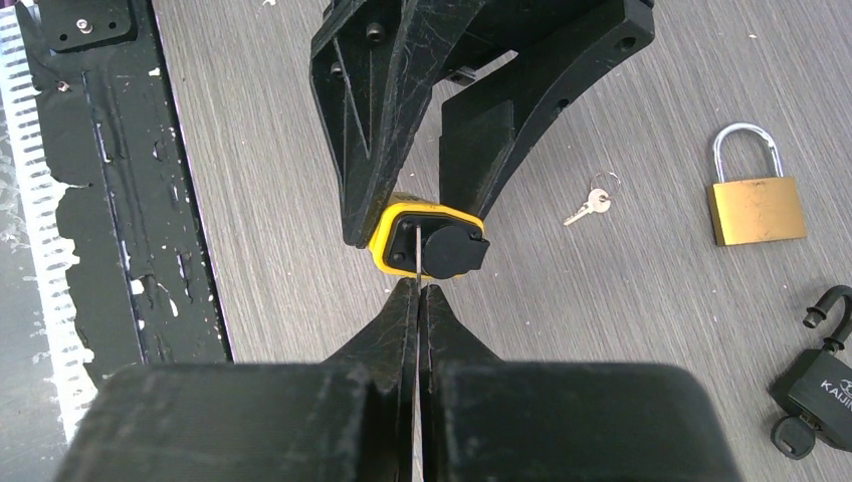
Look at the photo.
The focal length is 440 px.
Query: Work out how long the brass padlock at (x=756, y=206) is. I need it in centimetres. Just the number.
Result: 10.1
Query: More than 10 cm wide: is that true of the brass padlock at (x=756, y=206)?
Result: No
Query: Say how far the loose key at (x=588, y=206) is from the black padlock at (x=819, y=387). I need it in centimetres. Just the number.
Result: 20.9
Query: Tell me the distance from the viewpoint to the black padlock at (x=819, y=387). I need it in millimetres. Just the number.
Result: 313
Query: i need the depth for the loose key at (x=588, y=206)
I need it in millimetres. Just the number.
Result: 351
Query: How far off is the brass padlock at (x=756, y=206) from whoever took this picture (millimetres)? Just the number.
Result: 338
